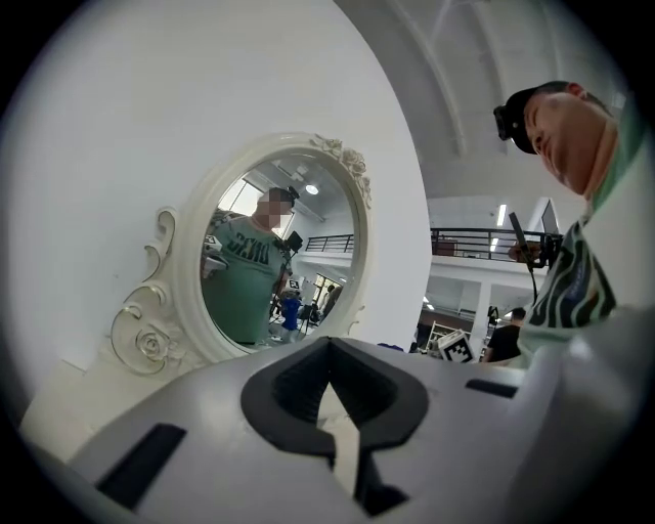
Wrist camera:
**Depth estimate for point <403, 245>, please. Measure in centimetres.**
Estimated at 90 cm.

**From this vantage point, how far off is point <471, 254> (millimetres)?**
Around 3106 mm.

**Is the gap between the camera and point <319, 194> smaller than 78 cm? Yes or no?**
Yes

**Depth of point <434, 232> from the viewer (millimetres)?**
Its depth is about 3674 mm.

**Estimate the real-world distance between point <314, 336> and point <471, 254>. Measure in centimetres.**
Looks like 455 cm.

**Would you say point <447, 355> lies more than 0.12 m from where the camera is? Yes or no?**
Yes

